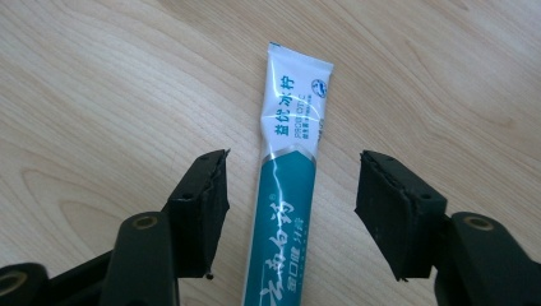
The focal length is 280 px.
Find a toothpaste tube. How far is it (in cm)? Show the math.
Position in the image: (285, 185)
Edges: (259, 174), (314, 180)
Span in pixels = √((314 - 259)² + (180 - 174)²) = 55 px
Physical span ≈ 3.2 cm
Distance = focal length · physical span / span in pixels = 280 · 3.2 / 55 = 16.3 cm
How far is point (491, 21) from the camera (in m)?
0.218
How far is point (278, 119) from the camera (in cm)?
16.8
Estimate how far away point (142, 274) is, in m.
0.052
